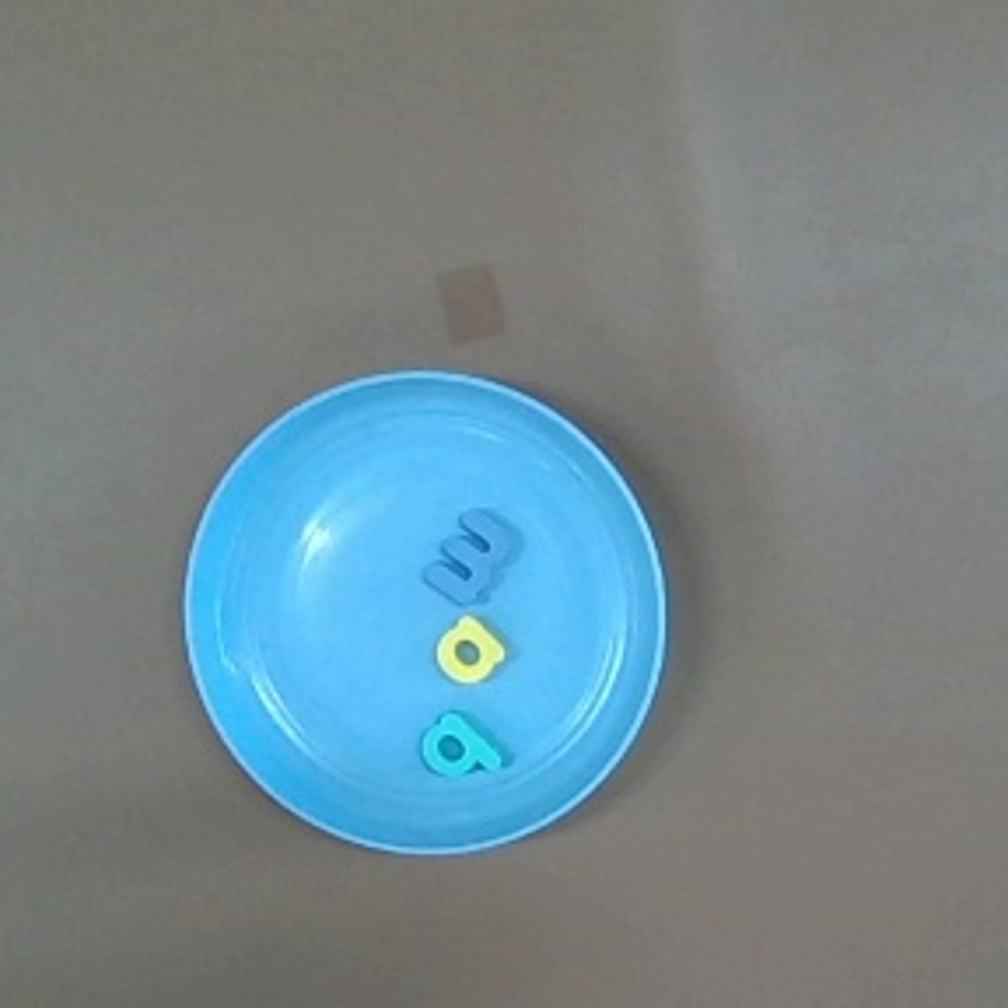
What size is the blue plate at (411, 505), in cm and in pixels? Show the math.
True size: about 20.0 cm
Edges: (425, 372), (425, 852)
Apparent size = 852 - 372 = 480 px
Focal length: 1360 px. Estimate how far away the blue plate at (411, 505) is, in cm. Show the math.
Depth = focal length * true size / apparent size = 1360 * 20.0 / 480 = 56.7 cm
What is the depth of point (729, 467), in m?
0.57
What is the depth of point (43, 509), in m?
0.58
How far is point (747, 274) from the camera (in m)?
0.56
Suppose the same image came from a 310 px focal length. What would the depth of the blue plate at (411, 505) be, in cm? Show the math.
Depth = focal length * true size / apparent size = 310 * 20.0 / 480 = 12.9 cm
